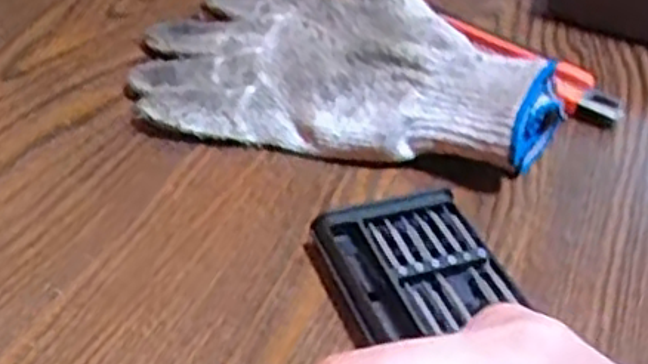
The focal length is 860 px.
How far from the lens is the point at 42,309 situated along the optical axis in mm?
325

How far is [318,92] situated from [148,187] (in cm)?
9.5

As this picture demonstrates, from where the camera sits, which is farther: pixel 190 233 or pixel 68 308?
pixel 190 233

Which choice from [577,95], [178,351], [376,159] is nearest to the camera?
[178,351]

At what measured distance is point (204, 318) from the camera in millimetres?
330

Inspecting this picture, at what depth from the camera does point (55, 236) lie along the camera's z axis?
1.172 ft

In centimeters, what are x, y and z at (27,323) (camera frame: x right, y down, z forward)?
(-11.1, 5.3, 32.0)

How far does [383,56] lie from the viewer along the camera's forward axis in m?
0.431

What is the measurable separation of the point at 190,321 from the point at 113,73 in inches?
6.97

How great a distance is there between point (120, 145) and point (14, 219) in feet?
0.213

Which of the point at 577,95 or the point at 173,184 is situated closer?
the point at 173,184

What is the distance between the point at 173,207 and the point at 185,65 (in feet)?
0.311

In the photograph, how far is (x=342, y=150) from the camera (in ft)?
1.335

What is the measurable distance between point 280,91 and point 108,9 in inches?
5.71

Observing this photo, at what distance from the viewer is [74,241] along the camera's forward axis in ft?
1.164

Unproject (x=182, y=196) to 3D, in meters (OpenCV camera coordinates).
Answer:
(-0.063, 0.006, 0.382)

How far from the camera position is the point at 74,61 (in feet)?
1.509

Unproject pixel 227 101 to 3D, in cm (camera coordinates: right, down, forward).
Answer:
(-4.7, -3.9, 41.8)

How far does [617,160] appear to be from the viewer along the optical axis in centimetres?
43.0

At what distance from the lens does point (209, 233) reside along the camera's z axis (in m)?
0.365

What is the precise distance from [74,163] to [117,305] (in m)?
0.091

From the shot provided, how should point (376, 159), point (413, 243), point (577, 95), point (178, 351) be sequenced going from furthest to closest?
point (577, 95) → point (376, 159) → point (413, 243) → point (178, 351)
